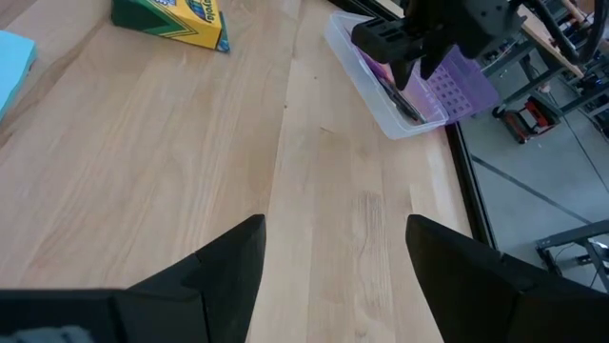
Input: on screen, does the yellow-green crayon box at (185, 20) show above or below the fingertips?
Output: above
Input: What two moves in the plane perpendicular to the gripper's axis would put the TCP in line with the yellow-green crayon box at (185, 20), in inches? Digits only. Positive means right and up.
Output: (-5.1, 3.6)
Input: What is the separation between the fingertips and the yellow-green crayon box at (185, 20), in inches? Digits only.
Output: 11.3
